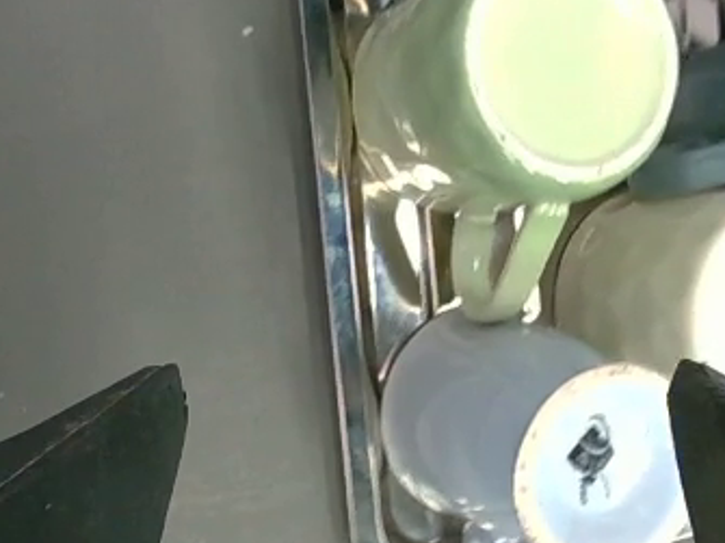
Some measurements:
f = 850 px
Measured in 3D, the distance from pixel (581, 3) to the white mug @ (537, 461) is 13.5 centimeters.
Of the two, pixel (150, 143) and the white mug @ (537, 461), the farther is pixel (150, 143).
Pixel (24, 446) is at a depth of 10.8 centimeters.
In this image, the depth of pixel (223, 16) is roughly 30.3 centimeters.
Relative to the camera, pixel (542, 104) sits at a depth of 24.3 centimeters.
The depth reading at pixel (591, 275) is 32.0 centimeters.
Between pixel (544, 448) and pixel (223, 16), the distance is 18.5 centimeters.
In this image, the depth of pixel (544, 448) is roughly 24.1 centimeters.
